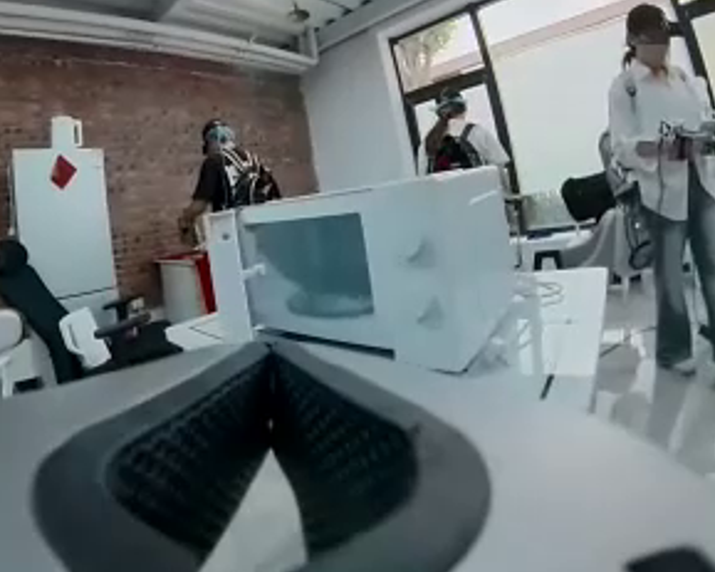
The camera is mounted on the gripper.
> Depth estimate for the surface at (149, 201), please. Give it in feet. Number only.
8.2
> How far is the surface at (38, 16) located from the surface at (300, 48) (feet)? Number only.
8.5
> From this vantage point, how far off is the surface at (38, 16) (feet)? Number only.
4.5
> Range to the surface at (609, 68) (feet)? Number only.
8.0
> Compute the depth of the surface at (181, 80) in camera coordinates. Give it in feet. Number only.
8.4
